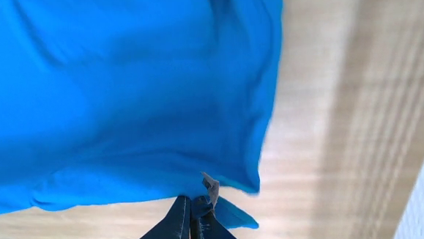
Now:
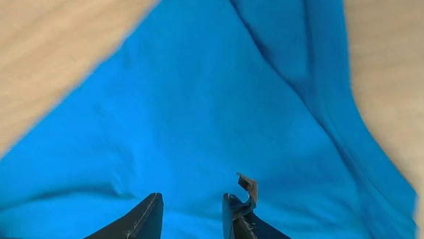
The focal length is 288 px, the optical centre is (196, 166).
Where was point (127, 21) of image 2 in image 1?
out of view
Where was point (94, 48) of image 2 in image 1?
out of view
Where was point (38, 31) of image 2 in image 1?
out of view
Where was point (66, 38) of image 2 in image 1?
out of view
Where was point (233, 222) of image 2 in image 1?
on the gripper
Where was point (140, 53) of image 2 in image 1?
out of view
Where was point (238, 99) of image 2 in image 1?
out of view
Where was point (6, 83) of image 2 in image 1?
out of view
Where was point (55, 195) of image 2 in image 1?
out of view
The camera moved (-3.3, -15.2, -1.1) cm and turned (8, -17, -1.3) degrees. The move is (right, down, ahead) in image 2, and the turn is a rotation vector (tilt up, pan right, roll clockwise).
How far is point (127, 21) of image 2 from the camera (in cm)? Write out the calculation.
Match in image 1: out of view, so can't triangulate
Estimated depth ≈ 22.6 cm
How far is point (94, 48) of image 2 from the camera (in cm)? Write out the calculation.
Match in image 1: out of view, so can't triangulate
Estimated depth ≈ 25.1 cm
